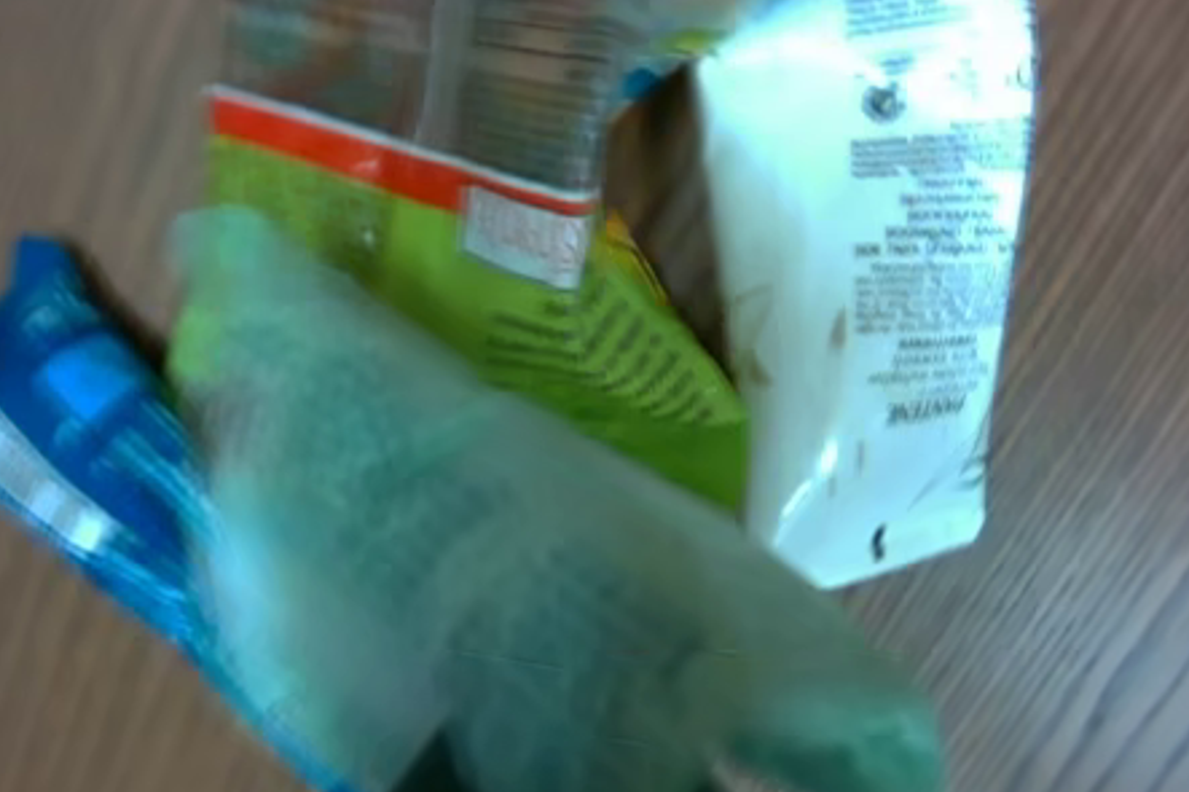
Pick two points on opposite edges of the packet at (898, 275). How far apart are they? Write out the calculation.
Physical size ≈ 6.0 cm
Edges: (720, 275), (1010, 275)
Size in the image = 1010 - 720 = 290 px
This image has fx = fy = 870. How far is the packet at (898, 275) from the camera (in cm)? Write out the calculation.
Distance from the camera = focal length * physical size / size in the image = 870 * 6.0 / 290 = 18.0 cm
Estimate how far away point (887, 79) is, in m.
0.174
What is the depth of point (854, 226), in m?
0.176
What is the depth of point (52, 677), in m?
0.244
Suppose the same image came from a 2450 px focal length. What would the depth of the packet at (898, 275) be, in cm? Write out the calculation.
Distance from the camera = focal length * physical size / size in the image = 2450 * 6.0 / 290 = 50.7 cm
